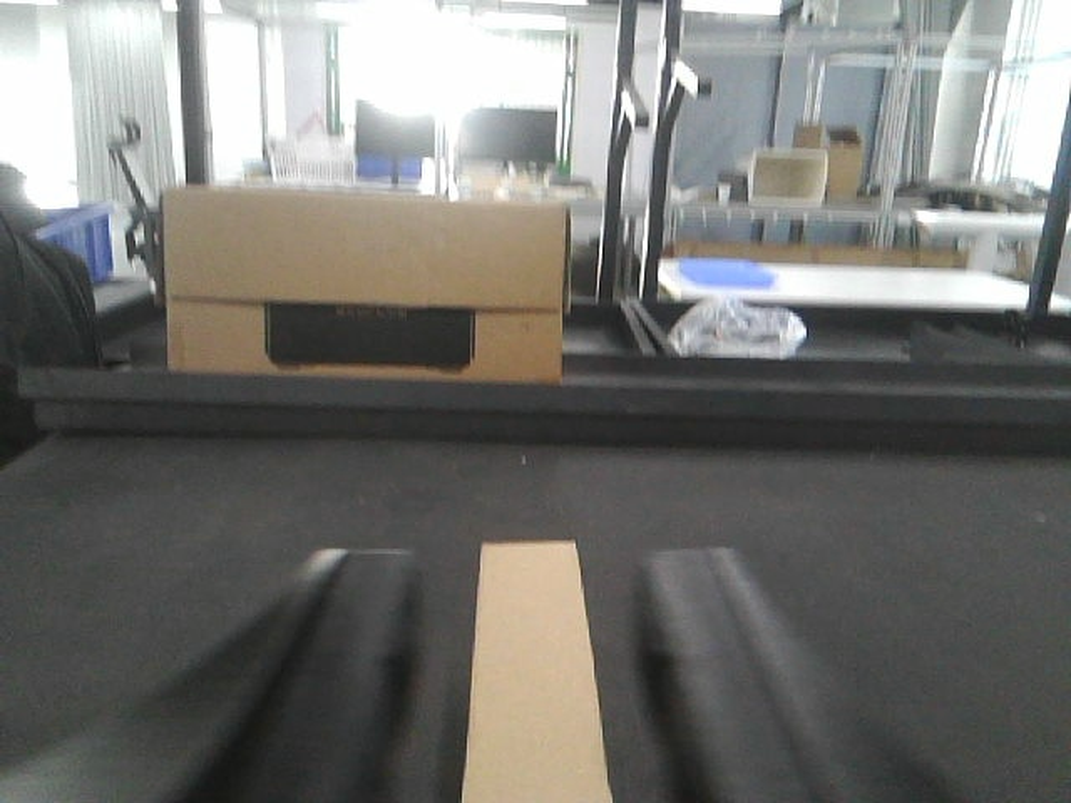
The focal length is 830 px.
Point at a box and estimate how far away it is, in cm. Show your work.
Pixel: (340, 283)
Edges: (168, 277), (563, 291)
Size in the image = √((563 - 168)² + (291 - 277)²) = 395 px
Actual size ≈ 45.9 cm
Depth = focal length · actual size / size in the image = 830 · 45.9 / 395 = 96.4 cm
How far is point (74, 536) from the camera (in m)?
0.76
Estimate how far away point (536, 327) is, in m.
1.00
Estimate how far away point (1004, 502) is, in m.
0.90
